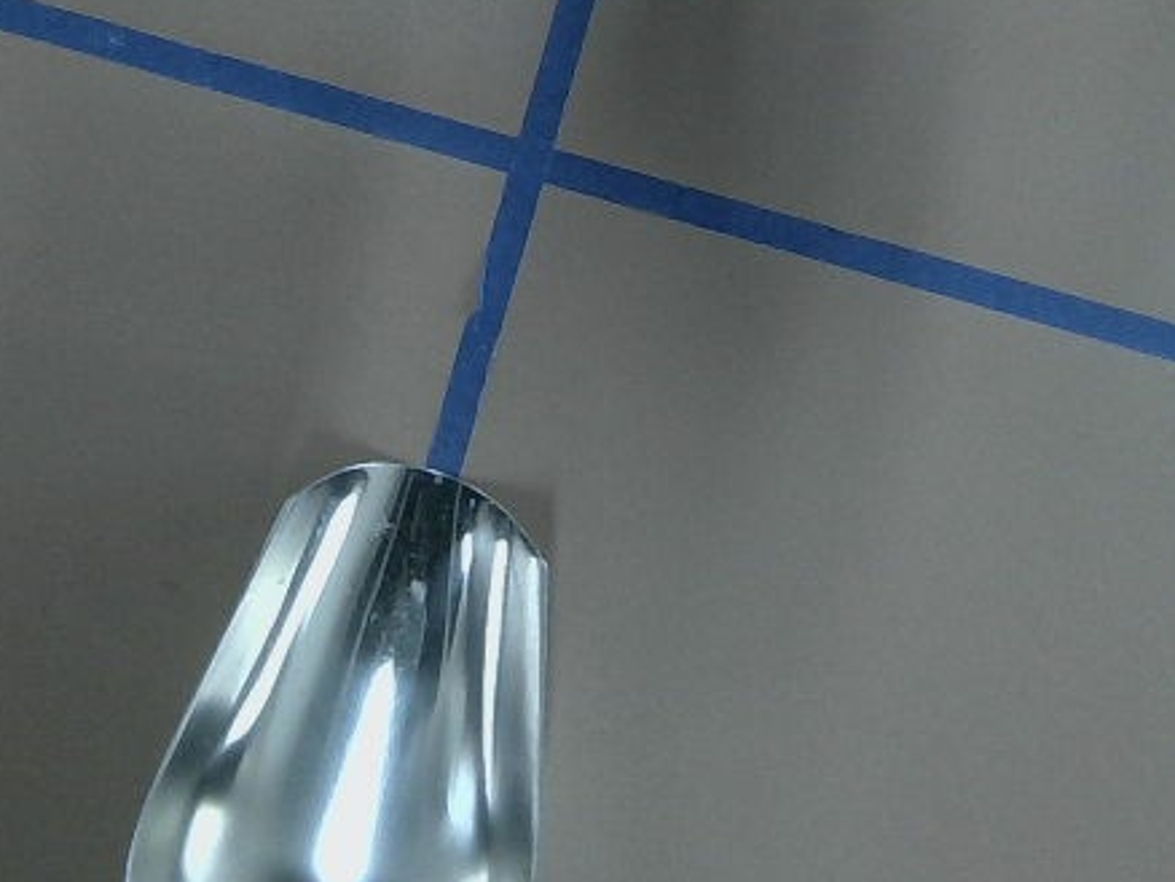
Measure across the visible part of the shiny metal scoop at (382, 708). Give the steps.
Actual span: about 8.8 cm
Endpoints: (190, 704), (539, 713)
Span in the image = sqrt((539 - 190)^2 + (713 - 704)^2) = 349 px
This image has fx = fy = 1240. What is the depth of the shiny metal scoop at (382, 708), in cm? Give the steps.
Distance from the camera = focal length * actual span / span in the image = 1240 * 8.8 / 349 = 31.3 cm
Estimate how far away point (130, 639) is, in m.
0.333
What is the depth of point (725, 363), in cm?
33.8
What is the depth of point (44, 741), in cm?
33.1
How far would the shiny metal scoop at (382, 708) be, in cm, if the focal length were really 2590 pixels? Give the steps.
Distance from the camera = focal length * actual span / span in the image = 2590 * 8.8 / 349 = 65.3 cm
